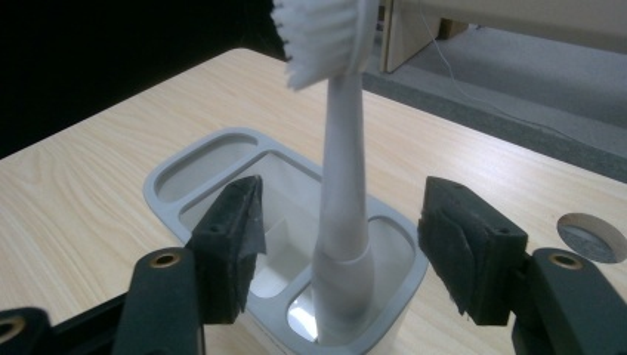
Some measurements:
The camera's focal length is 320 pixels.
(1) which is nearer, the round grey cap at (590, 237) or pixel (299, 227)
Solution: Pixel (299, 227)
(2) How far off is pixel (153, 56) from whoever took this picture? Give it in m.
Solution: 0.949 m
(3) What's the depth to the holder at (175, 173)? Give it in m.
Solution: 0.192 m
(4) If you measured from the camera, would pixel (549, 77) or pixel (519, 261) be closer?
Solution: Pixel (519, 261)
